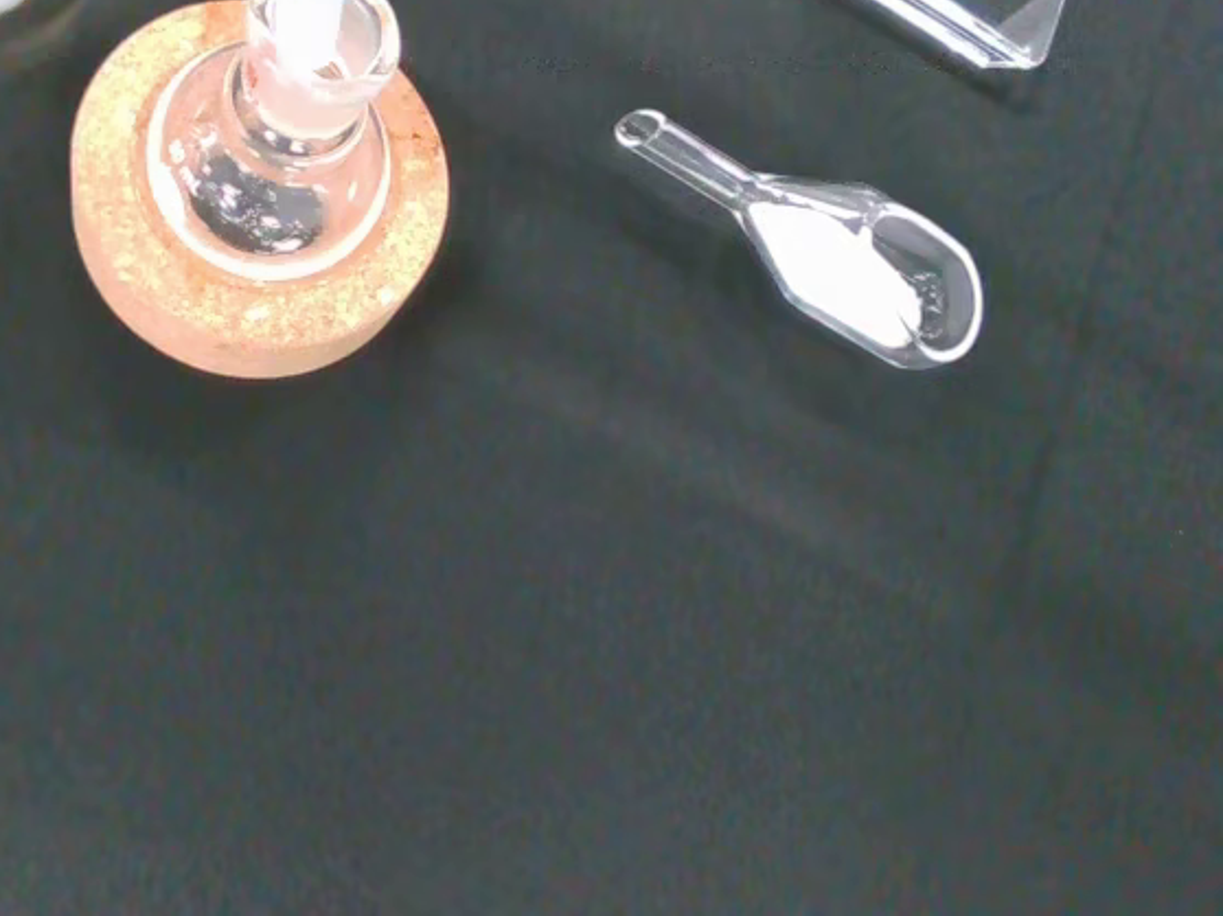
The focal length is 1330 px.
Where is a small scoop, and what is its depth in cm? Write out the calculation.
Location: (860, 264)
Edge pixels: (622, 120), (976, 332)
Span in the image = √((976 − 622)² + (332 − 120)²) = 413 px
Real span ≈ 10.7 cm
Depth = focal length × real span ÷ span in the image = 1330 × 10.7 ÷ 413 = 34.5 cm
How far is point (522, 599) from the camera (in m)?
0.31
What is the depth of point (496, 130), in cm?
33.8
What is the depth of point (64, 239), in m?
0.30
